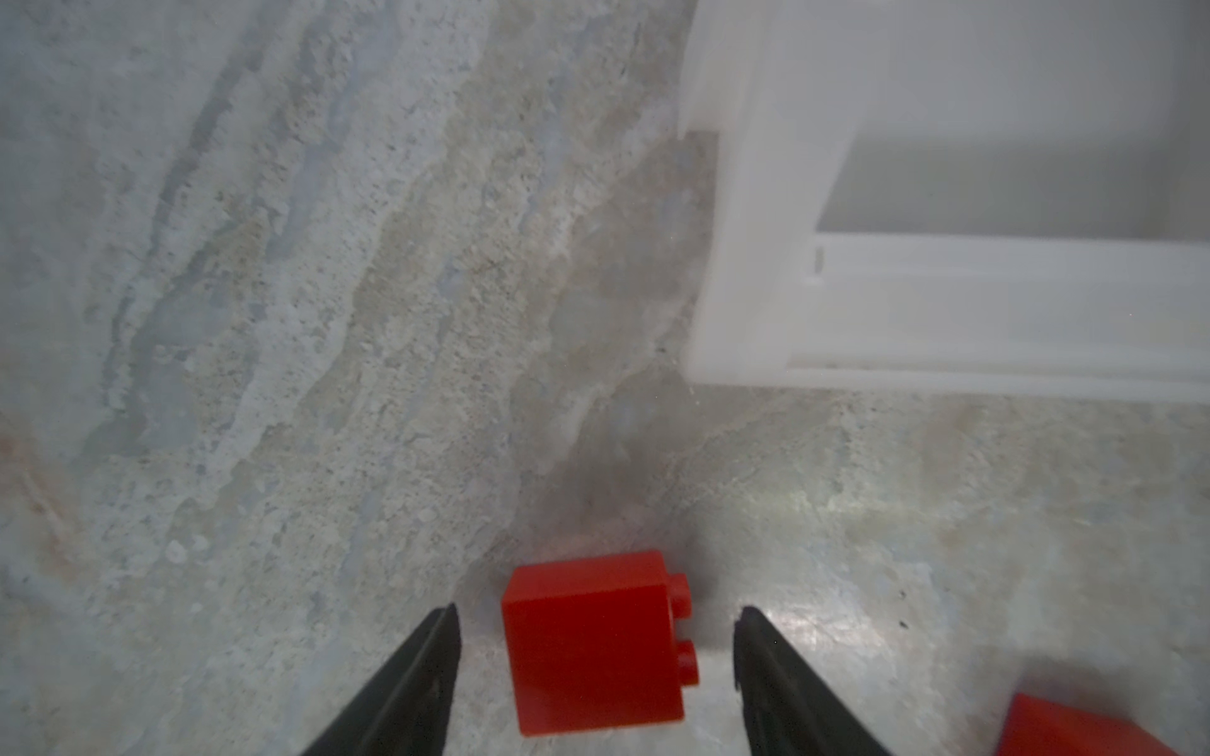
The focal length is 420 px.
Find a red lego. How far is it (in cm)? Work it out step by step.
Location: (602, 665)
Edge pixels: (509, 654), (674, 634)
Size in pixels = sqrt((674 - 509)**2 + (654 - 634)**2) = 166 px
True size ~ 3.8 cm
Distance = focal length * true size / size in pixels = 420 * 3.8 / 166 = 9.6 cm
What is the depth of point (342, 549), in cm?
11.2
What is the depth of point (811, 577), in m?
0.107
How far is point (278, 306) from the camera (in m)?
0.108
